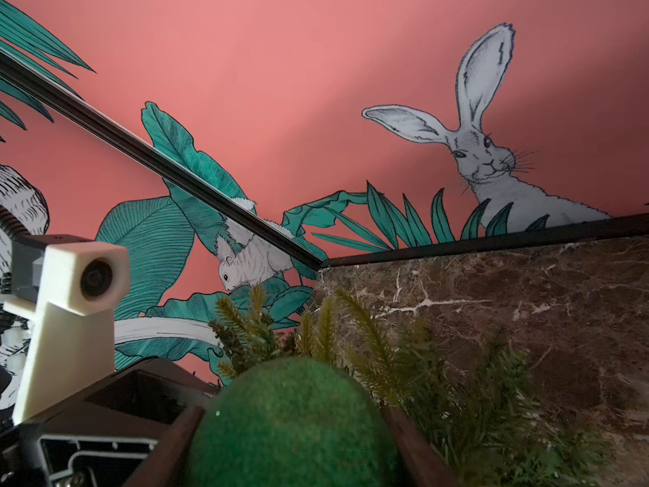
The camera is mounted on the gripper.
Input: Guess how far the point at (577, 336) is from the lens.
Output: 0.373m.
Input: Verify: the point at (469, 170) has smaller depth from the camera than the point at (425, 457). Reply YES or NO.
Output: NO.
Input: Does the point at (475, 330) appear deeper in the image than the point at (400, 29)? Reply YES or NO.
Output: YES.
